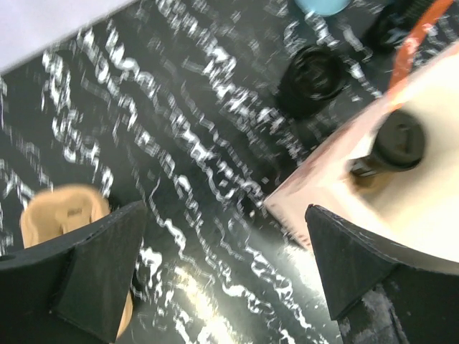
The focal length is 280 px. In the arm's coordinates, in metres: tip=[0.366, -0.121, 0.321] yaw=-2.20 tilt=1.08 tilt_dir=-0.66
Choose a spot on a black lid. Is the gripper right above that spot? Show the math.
Black lid: pixel (399, 147)
Going straight down, the gripper lands at: (219, 226)
Offset right in the picture ≈ 0.224 m
Offset up in the picture ≈ 0.097 m
Picture right, in the arm's axes = (cos(yaw), sin(yaw)) = (cos(-2.20), sin(-2.20)) = (-0.589, -0.808)
Picture up, in the arm's axes = (-sin(yaw), cos(yaw)) = (0.808, -0.589)
Move = offset right × picture right + offset up × picture up = 0.224 × (-0.589, -0.808) + 0.097 × (0.808, -0.589) = (-0.054, -0.238) m
Goal = tip + move = (0.366, -0.121) + (-0.054, -0.238) = (0.312, -0.359) m
Length of the move = √((-0.054)² + (-0.238)²) = 0.244 m
Lined up (within 0.02 m)? 0.244 ≥ 0.02, so no
